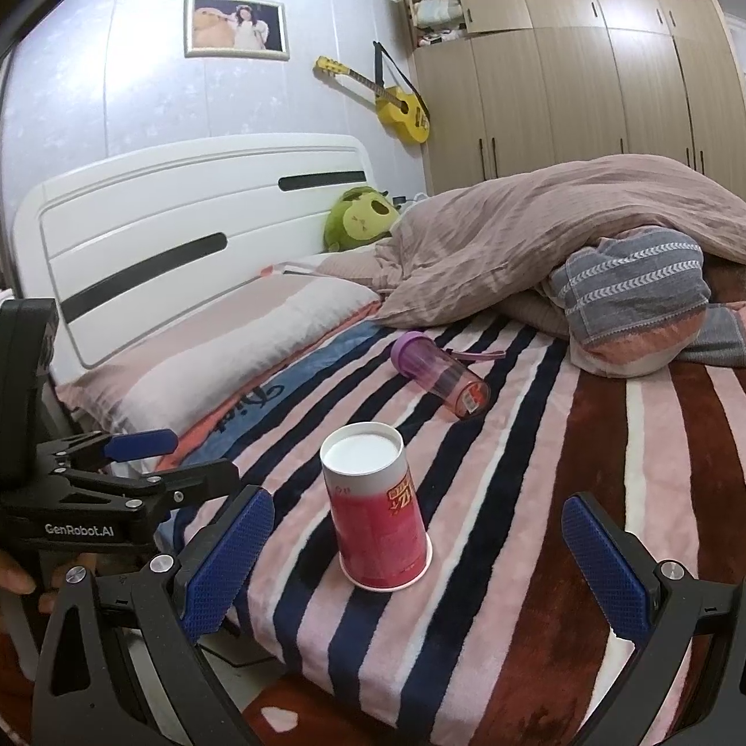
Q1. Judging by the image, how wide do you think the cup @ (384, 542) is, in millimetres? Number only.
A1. 59

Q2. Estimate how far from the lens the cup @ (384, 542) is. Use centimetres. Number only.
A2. 23.3

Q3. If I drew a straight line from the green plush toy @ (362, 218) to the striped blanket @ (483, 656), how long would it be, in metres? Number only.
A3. 1.308

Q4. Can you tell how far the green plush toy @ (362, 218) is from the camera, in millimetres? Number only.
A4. 1184

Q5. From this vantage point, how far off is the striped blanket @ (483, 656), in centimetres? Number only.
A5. 19.9

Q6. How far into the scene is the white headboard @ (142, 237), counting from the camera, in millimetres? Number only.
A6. 639

